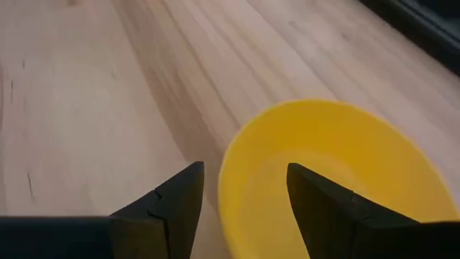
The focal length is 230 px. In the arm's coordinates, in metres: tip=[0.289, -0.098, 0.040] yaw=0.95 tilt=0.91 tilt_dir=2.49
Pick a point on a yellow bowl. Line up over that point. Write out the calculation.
Yellow bowl: pixel (318, 134)
Spot straight below the gripper: (240, 199)
Gap right in the image ≈ 0.055 m
Gap up in the image ≈ 0.045 m
Image right, in the arm's axes = (cos(yaw), sin(yaw)) = (cos(0.95), sin(0.95)) = (0.582, 0.813)
Image up, in the arm's axes = (-sin(yaw), cos(yaw)) = (-0.813, 0.582)
Move = gap right * image right + gap up * image up = 0.055 * (0.582, 0.813) + 0.045 * (-0.813, 0.582) = (-0.005, 0.071) m
Target = tip + move = (0.289, -0.098) + (-0.005, 0.071) = (0.284, -0.027) m
Length of the move = sqrt((-0.005)^2 + 0.071^2) = 0.071 m
Lined up before moving (within 0.02 m)? 0.071 >= 0.02, so no
